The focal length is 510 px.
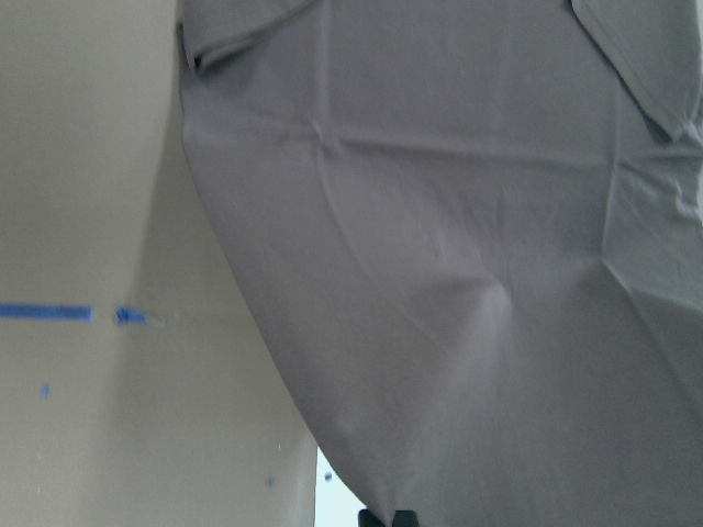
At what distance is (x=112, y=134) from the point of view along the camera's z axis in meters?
0.366

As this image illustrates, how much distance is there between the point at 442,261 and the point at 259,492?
231 millimetres

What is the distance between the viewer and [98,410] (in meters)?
0.370

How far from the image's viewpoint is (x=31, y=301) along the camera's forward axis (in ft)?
1.166

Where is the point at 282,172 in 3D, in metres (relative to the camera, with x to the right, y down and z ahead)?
(-0.048, -0.065, 0.355)

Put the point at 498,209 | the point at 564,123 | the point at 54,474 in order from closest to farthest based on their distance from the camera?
the point at 54,474, the point at 498,209, the point at 564,123

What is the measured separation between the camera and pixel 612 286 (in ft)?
1.486

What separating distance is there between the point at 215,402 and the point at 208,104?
222 mm

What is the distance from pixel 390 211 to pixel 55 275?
243mm

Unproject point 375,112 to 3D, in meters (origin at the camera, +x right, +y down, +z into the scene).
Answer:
(0.018, -0.119, 0.396)

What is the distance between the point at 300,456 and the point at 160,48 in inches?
12.90

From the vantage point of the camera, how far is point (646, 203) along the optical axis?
482 mm

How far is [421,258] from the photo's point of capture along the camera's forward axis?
370 mm

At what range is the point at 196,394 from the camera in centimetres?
38.8

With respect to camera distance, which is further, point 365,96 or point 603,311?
point 603,311

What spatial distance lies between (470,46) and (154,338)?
34.5 cm

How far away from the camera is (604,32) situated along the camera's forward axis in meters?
0.469

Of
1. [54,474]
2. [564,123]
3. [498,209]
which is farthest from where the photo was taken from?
[564,123]

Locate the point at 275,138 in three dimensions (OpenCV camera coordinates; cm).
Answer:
(-5.5, -9.2, 36.7)

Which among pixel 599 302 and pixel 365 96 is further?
pixel 599 302

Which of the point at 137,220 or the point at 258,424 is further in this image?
the point at 258,424

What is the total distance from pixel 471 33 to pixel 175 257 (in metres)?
0.303

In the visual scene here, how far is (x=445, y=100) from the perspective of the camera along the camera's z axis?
0.418 m
